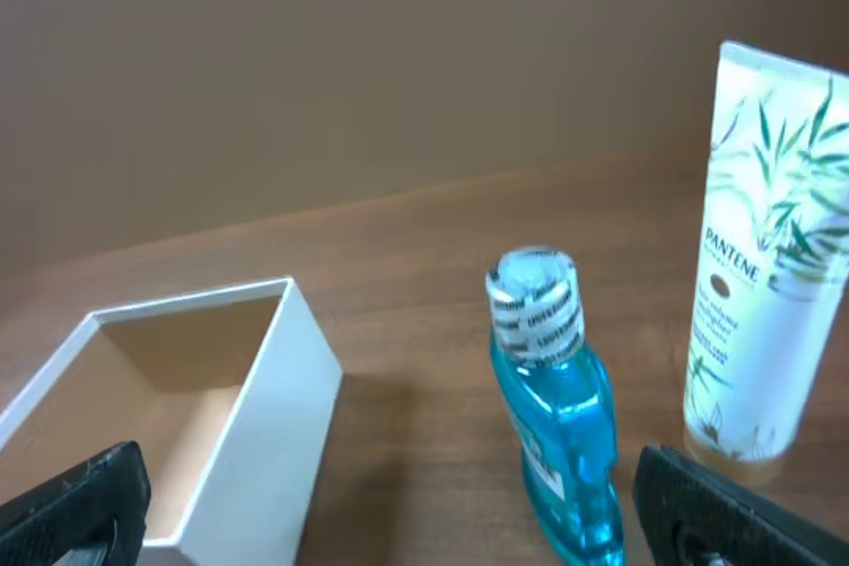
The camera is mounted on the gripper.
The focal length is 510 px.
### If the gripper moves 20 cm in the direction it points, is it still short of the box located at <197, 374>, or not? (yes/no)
Yes.

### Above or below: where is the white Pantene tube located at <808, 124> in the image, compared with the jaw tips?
Above.

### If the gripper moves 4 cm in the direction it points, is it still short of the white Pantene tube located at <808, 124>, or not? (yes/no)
Yes.

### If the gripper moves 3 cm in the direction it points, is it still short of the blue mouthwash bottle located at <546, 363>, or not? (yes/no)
Yes.

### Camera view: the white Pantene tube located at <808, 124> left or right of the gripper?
Right.

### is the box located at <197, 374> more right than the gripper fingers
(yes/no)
No.

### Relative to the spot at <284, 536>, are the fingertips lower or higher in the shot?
Higher.

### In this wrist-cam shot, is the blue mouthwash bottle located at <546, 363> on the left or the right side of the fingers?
Right.

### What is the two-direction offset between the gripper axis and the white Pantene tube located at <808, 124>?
12.6 cm right and 5.0 cm up.

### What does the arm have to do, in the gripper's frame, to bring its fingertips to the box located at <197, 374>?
17.8 cm left, 18.1 cm down and 28.7 cm forward.

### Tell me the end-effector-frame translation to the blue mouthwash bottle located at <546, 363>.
5.1 cm right, 3.2 cm down and 8.3 cm forward.

